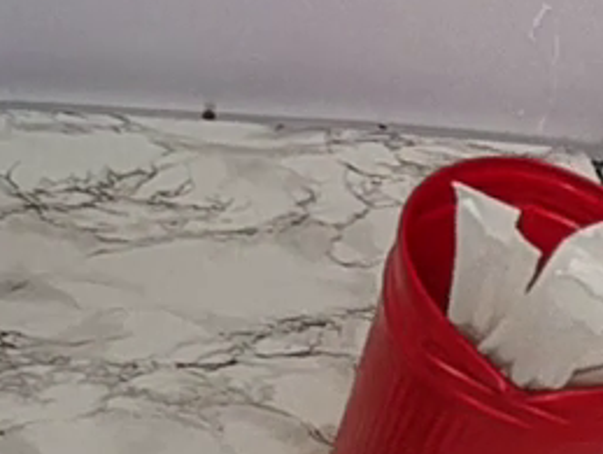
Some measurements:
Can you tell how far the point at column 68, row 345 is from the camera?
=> 389 millimetres
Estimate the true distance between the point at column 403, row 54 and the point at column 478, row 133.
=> 82 millimetres
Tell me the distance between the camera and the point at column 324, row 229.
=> 485 millimetres
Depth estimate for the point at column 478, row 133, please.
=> 595 millimetres
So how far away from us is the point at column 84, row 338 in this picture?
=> 394 millimetres
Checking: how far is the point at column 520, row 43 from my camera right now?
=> 575 millimetres
